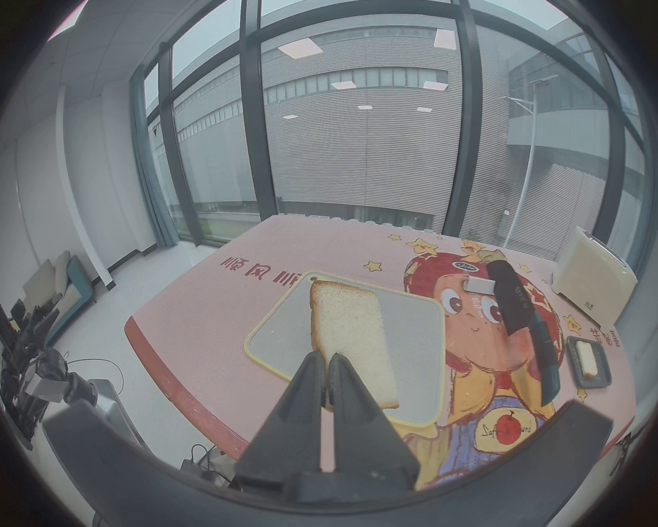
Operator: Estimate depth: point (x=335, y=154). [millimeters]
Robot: Approximately 1166 millimeters
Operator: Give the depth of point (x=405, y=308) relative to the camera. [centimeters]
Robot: Approximately 27.0 centimeters
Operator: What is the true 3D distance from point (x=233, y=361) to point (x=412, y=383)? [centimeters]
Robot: Approximately 22.9 centimeters
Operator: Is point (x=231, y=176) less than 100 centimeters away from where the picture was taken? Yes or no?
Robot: No
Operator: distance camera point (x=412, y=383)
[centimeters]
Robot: Approximately 17.3 centimeters
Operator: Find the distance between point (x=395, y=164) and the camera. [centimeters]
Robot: Approximately 105.4 centimeters
